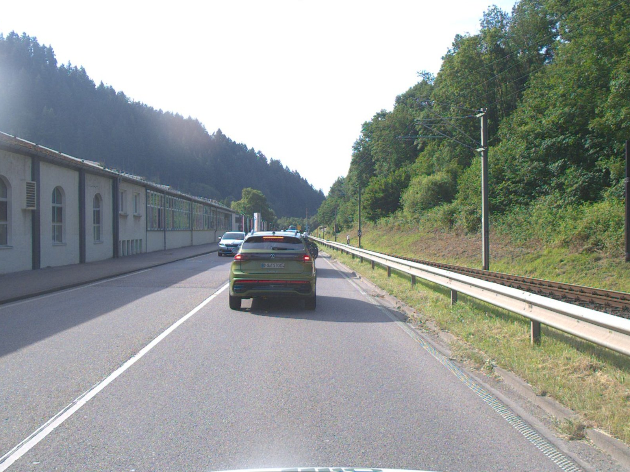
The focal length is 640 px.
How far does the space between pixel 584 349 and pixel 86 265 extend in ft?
76.0

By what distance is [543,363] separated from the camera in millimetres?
6998

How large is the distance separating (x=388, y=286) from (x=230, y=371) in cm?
1048

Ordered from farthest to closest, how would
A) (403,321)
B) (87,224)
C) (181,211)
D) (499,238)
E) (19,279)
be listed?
(181,211), (499,238), (87,224), (19,279), (403,321)

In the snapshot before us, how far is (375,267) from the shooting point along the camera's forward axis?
2398 centimetres

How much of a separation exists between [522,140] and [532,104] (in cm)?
281

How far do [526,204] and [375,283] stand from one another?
3034cm

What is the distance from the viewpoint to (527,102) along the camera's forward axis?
140ft

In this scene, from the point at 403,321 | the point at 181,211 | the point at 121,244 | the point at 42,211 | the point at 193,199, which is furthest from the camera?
the point at 193,199

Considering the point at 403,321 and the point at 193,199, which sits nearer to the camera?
the point at 403,321

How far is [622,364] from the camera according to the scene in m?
6.89

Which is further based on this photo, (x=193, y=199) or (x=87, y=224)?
(x=193, y=199)

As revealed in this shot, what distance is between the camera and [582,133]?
41.4m

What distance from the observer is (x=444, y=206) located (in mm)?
65234

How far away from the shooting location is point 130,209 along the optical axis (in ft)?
117

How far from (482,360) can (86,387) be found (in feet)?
14.6

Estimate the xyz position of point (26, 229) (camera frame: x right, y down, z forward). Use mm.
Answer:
(-9915, -213, 21578)

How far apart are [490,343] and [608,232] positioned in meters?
25.8

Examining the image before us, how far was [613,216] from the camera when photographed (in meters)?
32.2

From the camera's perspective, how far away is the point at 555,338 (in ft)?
28.3

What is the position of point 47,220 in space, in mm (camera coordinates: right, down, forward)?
(-9987, -534, 23485)

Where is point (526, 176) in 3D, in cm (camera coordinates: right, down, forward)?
(1494, -405, 4533)

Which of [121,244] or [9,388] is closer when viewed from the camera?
[9,388]
